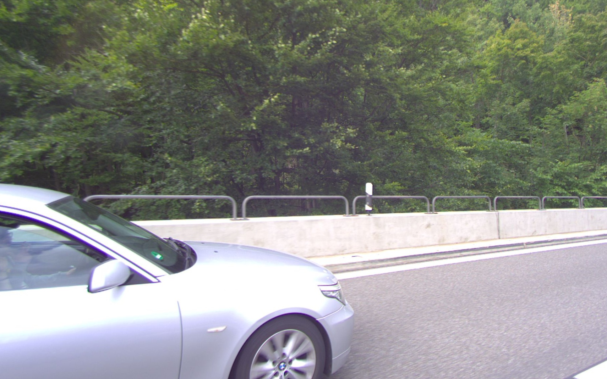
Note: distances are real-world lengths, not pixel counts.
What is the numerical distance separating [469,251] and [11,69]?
10.7m

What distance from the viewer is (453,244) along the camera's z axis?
307 inches

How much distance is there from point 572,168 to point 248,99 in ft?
55.6

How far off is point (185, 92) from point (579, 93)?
63.0 ft

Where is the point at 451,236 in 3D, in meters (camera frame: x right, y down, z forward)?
(3.63, 1.10, 8.46)

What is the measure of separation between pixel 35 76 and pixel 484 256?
1057 centimetres

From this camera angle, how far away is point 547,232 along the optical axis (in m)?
10.1

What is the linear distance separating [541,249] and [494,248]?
101 centimetres

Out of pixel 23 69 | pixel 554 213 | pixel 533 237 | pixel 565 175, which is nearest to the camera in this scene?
pixel 23 69

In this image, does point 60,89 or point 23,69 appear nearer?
point 23,69

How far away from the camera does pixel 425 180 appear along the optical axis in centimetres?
1424

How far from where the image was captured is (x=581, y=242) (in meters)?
9.05

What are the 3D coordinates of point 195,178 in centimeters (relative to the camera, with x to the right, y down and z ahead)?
(-278, -27, 913)

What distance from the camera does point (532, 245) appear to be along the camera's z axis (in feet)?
28.2

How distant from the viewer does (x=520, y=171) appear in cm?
2032

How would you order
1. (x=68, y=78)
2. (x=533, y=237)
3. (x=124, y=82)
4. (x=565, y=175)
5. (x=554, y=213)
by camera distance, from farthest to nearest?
(x=565, y=175) → (x=554, y=213) → (x=533, y=237) → (x=68, y=78) → (x=124, y=82)

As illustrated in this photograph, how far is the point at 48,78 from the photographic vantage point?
8.56 m

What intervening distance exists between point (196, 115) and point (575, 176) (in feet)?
58.8

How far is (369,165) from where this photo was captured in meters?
11.7

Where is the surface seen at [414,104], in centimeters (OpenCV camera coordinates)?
(450, -330, 1396)

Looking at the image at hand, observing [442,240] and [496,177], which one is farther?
[496,177]

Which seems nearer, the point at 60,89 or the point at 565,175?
the point at 60,89

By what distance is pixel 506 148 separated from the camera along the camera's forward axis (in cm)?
1799
